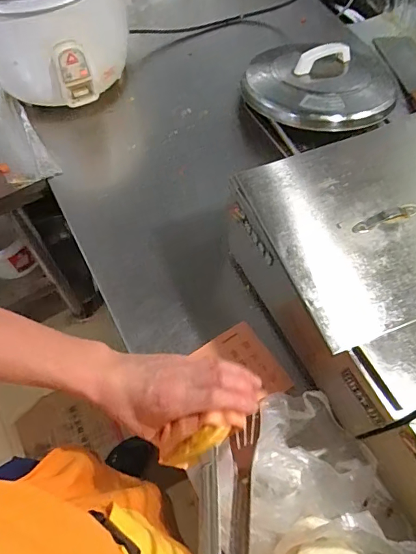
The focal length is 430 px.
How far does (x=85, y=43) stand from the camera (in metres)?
0.761

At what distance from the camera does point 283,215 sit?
0.543m

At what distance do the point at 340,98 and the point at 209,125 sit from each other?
0.254m

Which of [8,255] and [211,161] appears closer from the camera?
[211,161]

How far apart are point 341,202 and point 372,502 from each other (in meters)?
0.400

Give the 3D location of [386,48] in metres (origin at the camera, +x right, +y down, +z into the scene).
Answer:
(0.421, -0.540, 1.018)

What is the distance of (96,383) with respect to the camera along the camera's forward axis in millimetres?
425

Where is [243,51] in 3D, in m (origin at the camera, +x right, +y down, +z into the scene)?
(0.078, -0.490, 0.933)

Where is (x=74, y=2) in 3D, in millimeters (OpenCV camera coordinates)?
(-214, -441, 691)

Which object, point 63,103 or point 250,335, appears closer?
point 250,335

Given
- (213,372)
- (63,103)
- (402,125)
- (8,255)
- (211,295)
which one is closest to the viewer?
(213,372)

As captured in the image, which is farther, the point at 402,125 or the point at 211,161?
the point at 211,161

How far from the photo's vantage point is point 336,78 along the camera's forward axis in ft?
2.683

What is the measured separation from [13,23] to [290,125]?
1.642 ft

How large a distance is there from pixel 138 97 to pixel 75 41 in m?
0.188

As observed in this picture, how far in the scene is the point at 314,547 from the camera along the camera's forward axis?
0.499m

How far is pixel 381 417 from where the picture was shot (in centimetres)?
48.1

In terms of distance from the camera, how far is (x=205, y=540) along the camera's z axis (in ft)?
1.157

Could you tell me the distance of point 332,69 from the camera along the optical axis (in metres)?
0.829

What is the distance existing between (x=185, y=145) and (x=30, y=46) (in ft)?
1.059

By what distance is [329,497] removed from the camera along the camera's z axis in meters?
0.549

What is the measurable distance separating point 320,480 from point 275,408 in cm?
10.6

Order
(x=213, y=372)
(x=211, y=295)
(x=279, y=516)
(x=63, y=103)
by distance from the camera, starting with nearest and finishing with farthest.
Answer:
(x=213, y=372)
(x=279, y=516)
(x=211, y=295)
(x=63, y=103)
